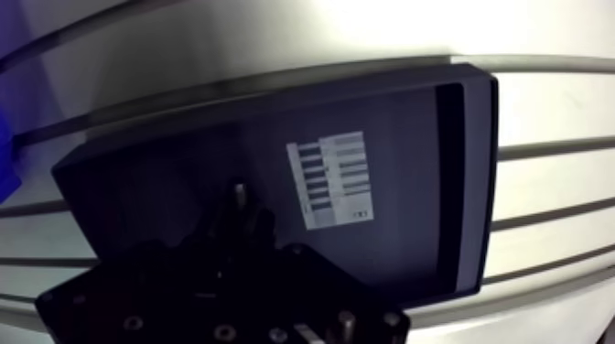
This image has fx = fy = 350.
How much jaw opening does the white barcode label require in centimeters? Tell me briefly.
Answer: The white barcode label is roughly 3.6 centimeters across.
